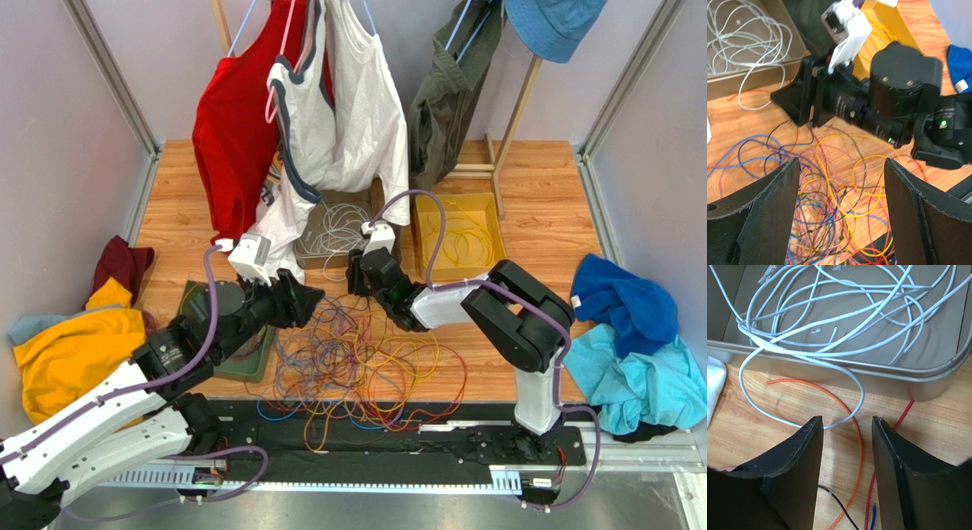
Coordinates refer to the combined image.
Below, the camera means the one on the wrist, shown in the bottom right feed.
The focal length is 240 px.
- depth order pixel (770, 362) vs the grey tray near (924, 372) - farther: pixel (770, 362)
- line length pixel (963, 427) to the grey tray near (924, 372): 6.7 cm
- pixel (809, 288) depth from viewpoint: 19.2 cm
